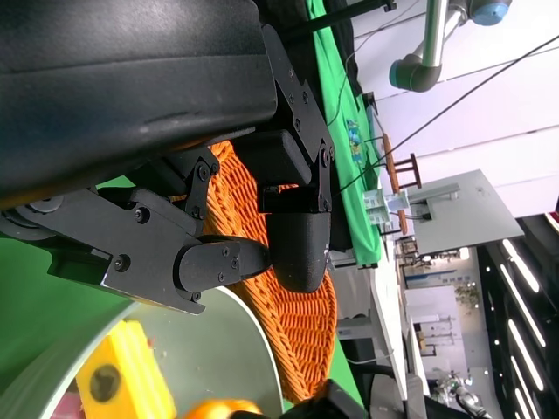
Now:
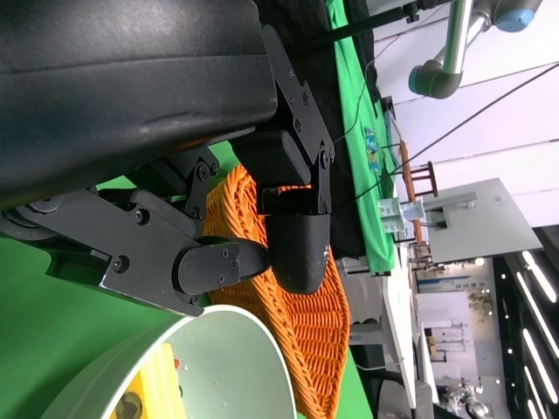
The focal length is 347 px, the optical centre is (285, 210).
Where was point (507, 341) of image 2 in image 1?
[494, 333]
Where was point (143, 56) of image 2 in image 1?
on the gripper
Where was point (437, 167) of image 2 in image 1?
[420, 160]
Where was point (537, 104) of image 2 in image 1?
[514, 96]
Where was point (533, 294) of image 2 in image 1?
[516, 285]
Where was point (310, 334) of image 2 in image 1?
[297, 323]
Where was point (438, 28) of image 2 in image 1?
[415, 23]
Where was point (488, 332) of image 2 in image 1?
[475, 324]
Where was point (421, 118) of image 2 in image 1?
[403, 113]
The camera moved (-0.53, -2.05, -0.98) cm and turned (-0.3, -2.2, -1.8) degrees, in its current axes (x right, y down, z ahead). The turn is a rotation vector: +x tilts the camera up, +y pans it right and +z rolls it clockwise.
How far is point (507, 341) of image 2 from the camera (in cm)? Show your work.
Match in image 1: (494, 333)
Lens distortion: small
Without the rotation = (494, 333) rotated by (0.3, 2.2, 1.8) degrees = (508, 341)
Shift in x = 508 - 507 = 1 px, too small to triangulate
Estimated depth ~ 464.4 cm
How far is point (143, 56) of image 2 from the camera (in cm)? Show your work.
Match in image 1: it moves with the camera, so can't triangulate
Estimated depth ~ 6.1 cm
